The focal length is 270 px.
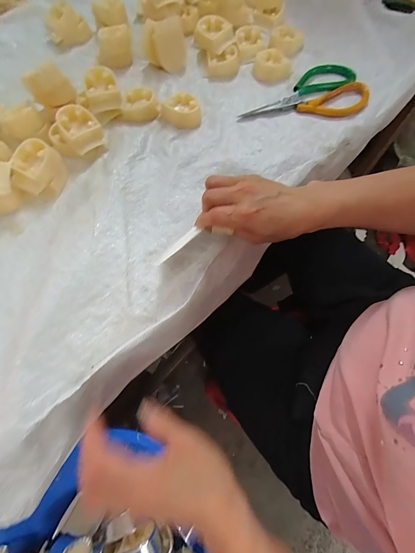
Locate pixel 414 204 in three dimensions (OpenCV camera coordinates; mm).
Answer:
(203, -70, 266)

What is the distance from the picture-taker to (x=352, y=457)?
0.251m

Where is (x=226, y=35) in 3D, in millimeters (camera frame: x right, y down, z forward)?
(30, -377, 426)

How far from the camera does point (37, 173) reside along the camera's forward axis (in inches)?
12.95

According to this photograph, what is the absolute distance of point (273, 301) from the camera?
102.0 centimetres

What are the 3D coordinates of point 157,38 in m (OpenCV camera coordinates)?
(-0.075, -0.355, 0.405)

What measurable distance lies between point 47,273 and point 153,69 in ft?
1.171

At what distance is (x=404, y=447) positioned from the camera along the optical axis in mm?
172

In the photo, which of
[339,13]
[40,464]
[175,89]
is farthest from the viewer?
[339,13]

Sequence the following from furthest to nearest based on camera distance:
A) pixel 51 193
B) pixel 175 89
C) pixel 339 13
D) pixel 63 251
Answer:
pixel 339 13, pixel 175 89, pixel 51 193, pixel 63 251

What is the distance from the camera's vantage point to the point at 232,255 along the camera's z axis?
34.0 cm

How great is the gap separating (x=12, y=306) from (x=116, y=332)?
12.1 cm

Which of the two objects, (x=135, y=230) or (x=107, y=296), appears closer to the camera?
(x=107, y=296)

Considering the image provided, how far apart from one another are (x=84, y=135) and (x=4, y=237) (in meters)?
0.164

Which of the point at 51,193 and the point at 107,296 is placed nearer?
the point at 107,296

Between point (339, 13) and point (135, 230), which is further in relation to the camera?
point (339, 13)

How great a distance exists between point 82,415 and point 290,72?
561 millimetres

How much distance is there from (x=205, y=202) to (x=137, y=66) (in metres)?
0.342

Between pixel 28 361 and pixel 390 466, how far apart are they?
30.9 cm

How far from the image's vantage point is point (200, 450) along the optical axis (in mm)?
225

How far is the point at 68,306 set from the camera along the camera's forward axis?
28.5 cm

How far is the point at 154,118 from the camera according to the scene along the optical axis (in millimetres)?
404

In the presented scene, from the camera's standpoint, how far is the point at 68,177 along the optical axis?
0.365 metres
